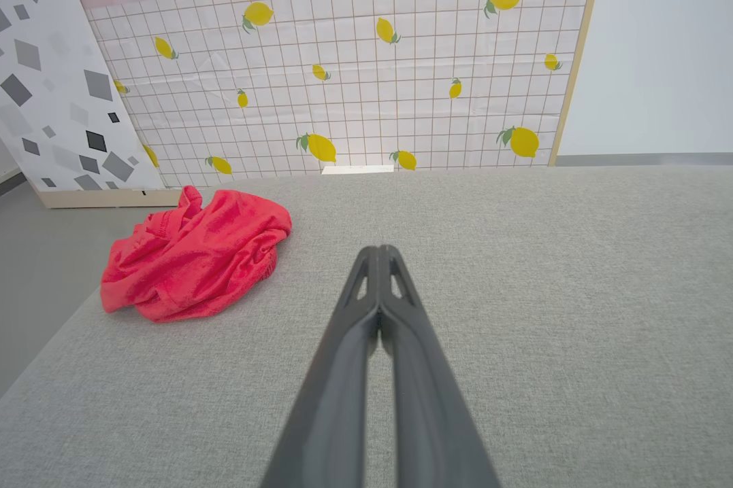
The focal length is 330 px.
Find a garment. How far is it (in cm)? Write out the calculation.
Pixel: (195, 255)
Edge pixels: (133, 305), (267, 200)
Apparent size = √((267 - 133)² + (305 - 200)²) = 170 px
True size ≈ 15.5 cm
Distance = focal length × true size / apparent size = 330 × 15.5 / 170 = 30.1 cm
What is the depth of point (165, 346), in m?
0.275
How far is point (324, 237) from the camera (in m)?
0.364
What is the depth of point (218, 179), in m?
1.088
